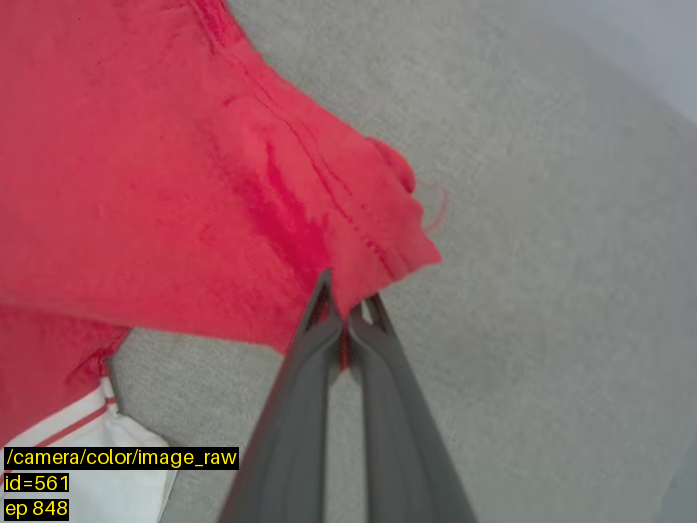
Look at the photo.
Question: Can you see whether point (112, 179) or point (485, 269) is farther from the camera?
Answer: point (485, 269)

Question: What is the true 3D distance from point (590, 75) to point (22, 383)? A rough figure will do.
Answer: 419 mm

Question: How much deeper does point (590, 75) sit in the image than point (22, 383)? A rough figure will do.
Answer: 63 mm

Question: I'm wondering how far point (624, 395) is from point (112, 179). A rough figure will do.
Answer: 354 mm

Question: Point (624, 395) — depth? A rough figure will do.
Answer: 244 mm

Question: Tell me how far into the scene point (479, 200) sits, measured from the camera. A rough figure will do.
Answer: 227 mm

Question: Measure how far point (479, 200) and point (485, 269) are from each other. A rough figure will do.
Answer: 43 mm

